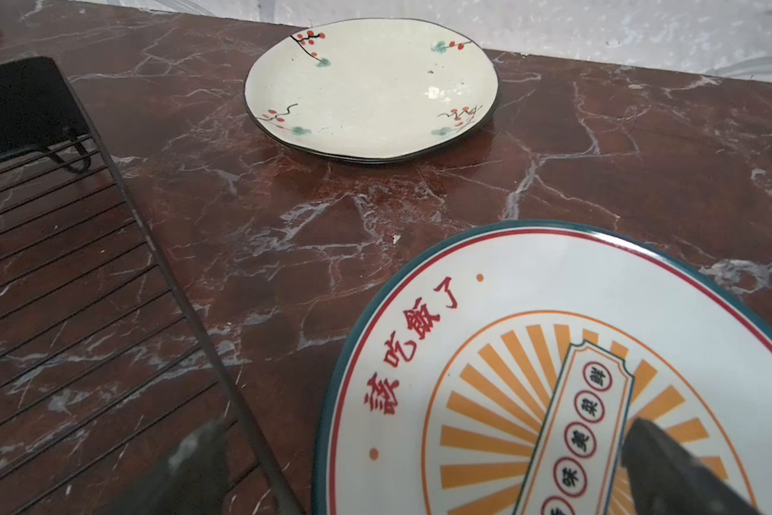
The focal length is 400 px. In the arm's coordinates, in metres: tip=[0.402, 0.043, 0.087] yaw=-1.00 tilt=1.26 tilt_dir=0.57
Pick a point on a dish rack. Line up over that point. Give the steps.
Dish rack: pixel (48, 370)
Where the gripper would land: (421, 510)
Error right in the image ~ -0.173 m
Error up in the image ~ 0.048 m
Image right, in the arm's axes = (cos(yaw), sin(yaw)) = (cos(-1.00), sin(-1.00)) = (0.540, -0.841)
Image up, in the arm's axes = (-sin(yaw), cos(yaw)) = (0.841, 0.540)
Move = error right * image right + error up * image up = -0.173 * (0.540, -0.841) + 0.048 * (0.841, 0.540) = (-0.053, 0.171) m
Goal = tip + move = (0.402, 0.043) + (-0.053, 0.171) = (0.349, 0.214) m
Length of the move = sqrt((-0.053)**2 + 0.171**2) = 0.179 m
Lined up before the move (within 0.02 m)? 0.179 >= 0.02, so no
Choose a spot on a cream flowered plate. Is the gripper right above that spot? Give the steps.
Cream flowered plate: pixel (362, 90)
Where the gripper would land: (421, 510)
Error right in the image ~ -0.053 m
Error up in the image ~ 0.264 m
Image right, in the arm's axes = (cos(yaw), sin(yaw)) = (cos(-1.00), sin(-1.00)) = (0.540, -0.841)
Image up, in the arm's axes = (-sin(yaw), cos(yaw)) = (0.841, 0.540)
Move = error right * image right + error up * image up = -0.053 * (0.540, -0.841) + 0.264 * (0.841, 0.540) = (0.193, 0.187) m
Goal = tip + move = (0.402, 0.043) + (0.193, 0.187) = (0.595, 0.230) m
Length of the move = sqrt(0.193**2 + 0.187**2) = 0.269 m
Lined up (within 0.02 m)? 0.269 >= 0.02, so no
